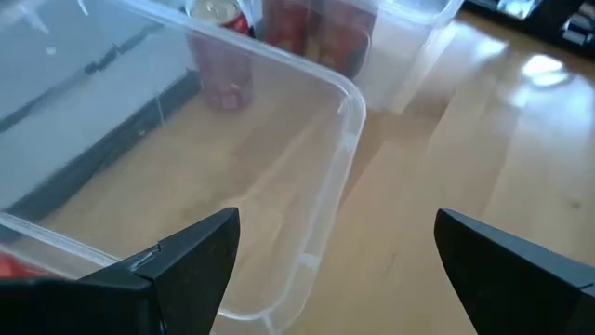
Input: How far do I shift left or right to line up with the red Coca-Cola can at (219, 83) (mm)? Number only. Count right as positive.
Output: -104
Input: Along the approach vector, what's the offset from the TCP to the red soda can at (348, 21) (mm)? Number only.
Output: 267
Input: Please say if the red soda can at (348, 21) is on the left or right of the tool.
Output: right
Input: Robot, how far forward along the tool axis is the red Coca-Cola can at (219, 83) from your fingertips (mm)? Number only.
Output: 265
